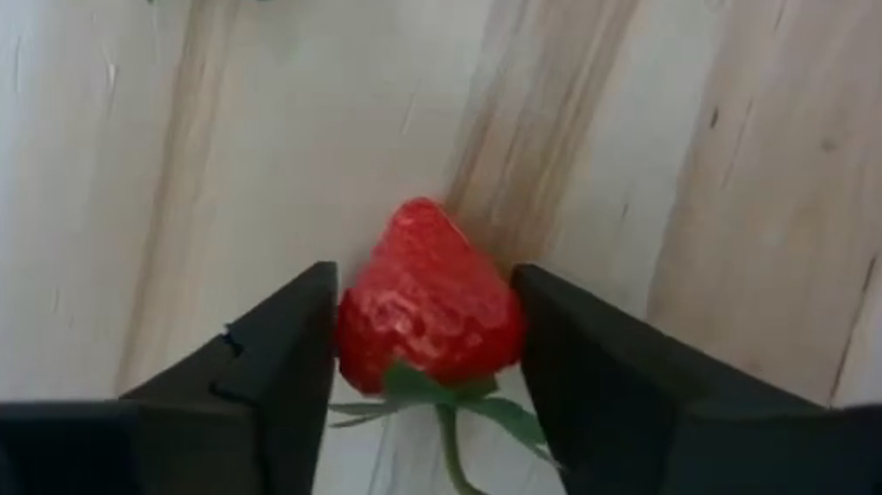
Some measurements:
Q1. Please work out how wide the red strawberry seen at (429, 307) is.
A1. Roughly 0.030 meters.

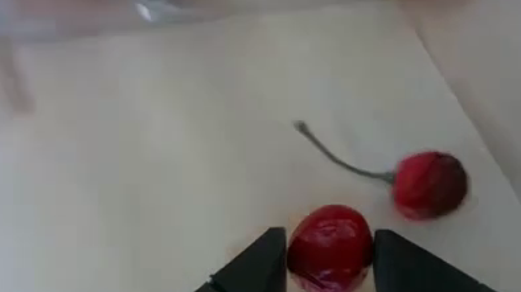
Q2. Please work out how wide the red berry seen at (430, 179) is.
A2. Roughly 0.020 meters.

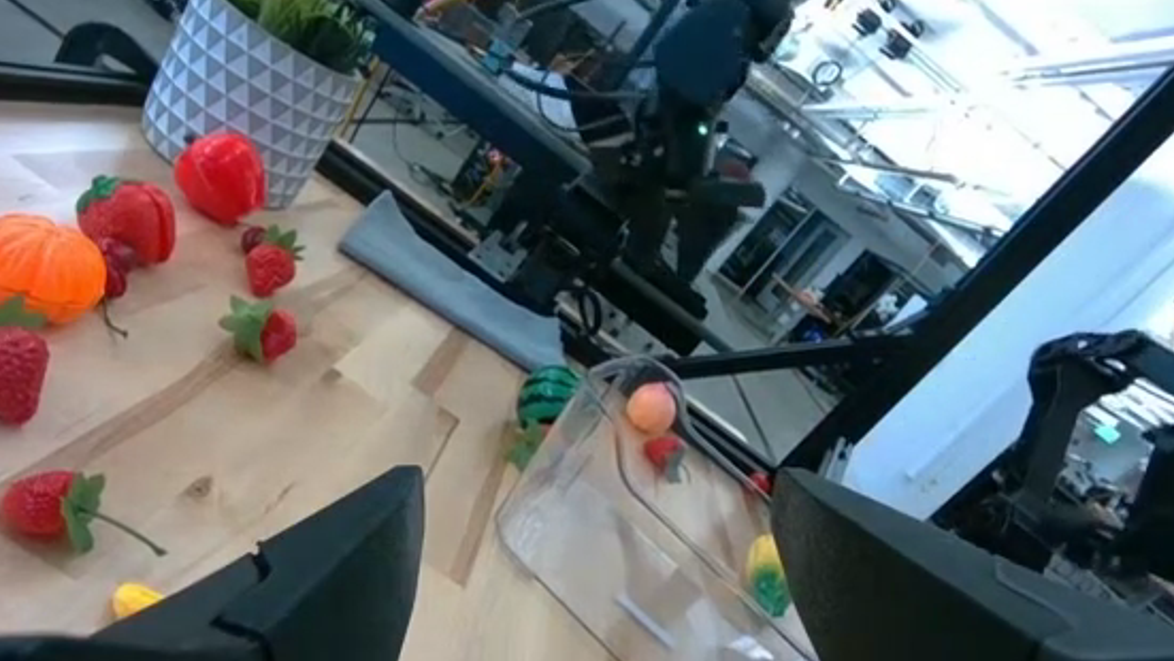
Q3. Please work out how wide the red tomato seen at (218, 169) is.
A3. Roughly 0.050 meters.

